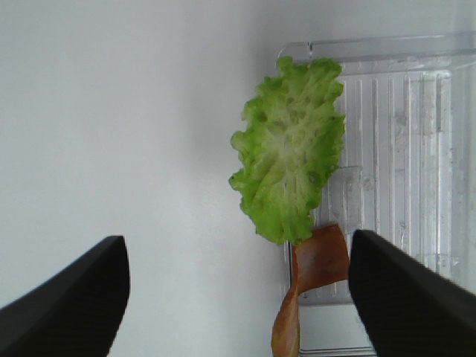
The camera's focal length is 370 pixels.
Q: How much farther forward along the gripper's pointing direction is the bacon strip @ (321, 256) than the fingertips?
A: 12.8 cm.
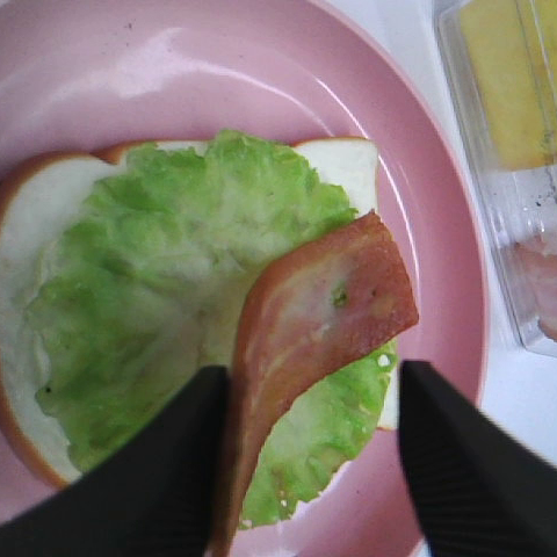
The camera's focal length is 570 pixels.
Q: How much farther forward along the gripper's pointing direction is the bacon strip @ (328, 302) than the fingertips?
A: 5.9 cm.
